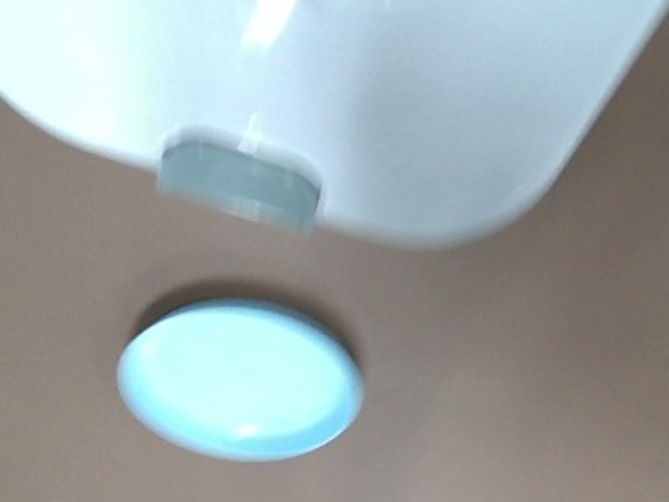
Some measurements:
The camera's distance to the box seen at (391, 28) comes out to 28.8 centimeters.
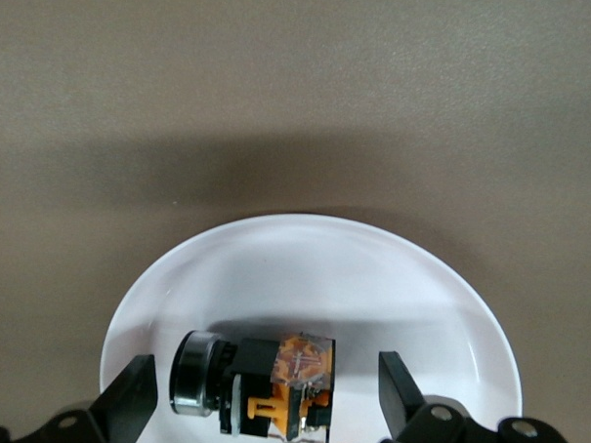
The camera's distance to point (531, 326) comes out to 16.4 centimeters.
